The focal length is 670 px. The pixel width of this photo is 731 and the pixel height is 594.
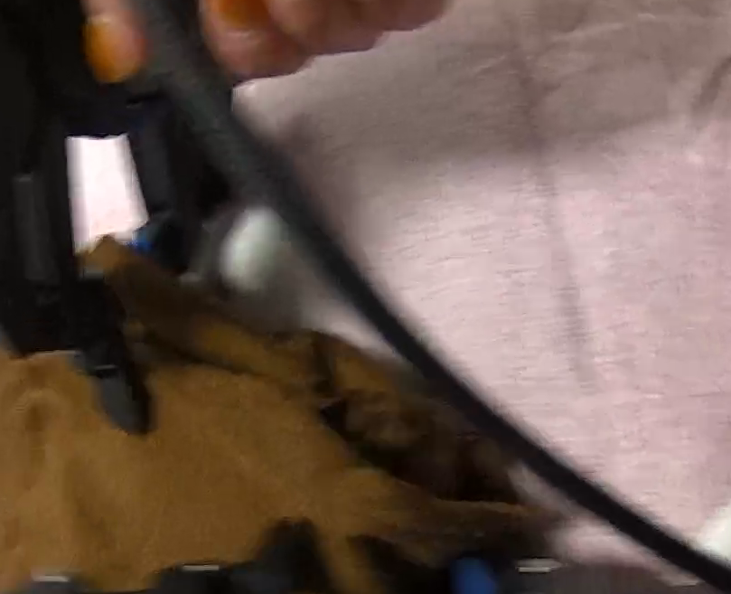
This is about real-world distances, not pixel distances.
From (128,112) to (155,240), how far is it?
44 mm

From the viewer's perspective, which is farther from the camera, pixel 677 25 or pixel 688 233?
pixel 677 25

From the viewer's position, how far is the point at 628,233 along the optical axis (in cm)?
16.8

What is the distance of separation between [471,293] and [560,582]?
9.9 cm

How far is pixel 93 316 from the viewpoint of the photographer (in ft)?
0.56

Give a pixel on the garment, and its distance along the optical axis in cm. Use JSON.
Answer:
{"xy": [183, 508], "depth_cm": 17.1}

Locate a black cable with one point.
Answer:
(463, 398)

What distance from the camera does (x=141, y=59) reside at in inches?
5.72

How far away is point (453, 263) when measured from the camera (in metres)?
0.19

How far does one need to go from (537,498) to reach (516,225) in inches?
2.94

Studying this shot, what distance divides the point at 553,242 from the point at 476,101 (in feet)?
0.20

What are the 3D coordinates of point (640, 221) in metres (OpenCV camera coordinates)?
(0.072, -0.021, 0.169)

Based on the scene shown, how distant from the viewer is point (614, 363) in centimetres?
15.4

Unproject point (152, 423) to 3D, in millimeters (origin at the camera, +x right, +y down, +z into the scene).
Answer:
(-62, 36, 189)

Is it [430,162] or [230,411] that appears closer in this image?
[230,411]

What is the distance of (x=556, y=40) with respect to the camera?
0.698ft

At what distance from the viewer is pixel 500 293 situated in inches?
6.94

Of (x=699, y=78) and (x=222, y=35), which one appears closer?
(x=222, y=35)

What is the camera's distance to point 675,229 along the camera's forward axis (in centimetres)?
16.3
